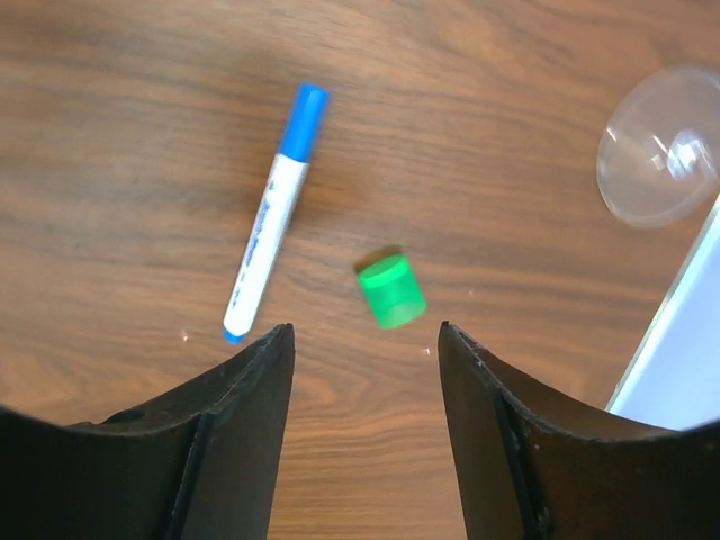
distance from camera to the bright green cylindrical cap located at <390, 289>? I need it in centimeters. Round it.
21 centimeters
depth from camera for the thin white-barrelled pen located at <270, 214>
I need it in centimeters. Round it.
19 centimeters
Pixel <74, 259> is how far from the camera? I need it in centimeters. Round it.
19 centimeters
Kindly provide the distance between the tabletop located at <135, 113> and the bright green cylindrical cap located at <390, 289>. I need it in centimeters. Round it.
13 centimeters
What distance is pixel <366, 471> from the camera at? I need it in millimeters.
285 millimeters
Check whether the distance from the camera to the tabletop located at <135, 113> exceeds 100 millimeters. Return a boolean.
True
